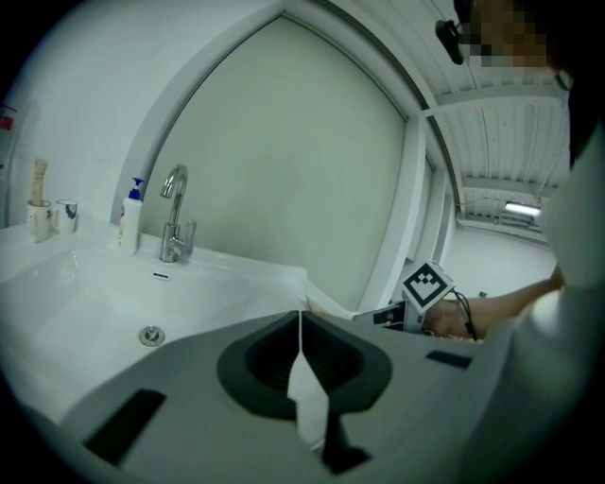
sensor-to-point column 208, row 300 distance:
33.7 centimetres
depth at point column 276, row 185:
64.3 centimetres
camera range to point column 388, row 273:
106.1 centimetres
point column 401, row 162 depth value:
111.8 centimetres
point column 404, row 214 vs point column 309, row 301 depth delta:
60.6 centimetres
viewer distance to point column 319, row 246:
83.8 centimetres
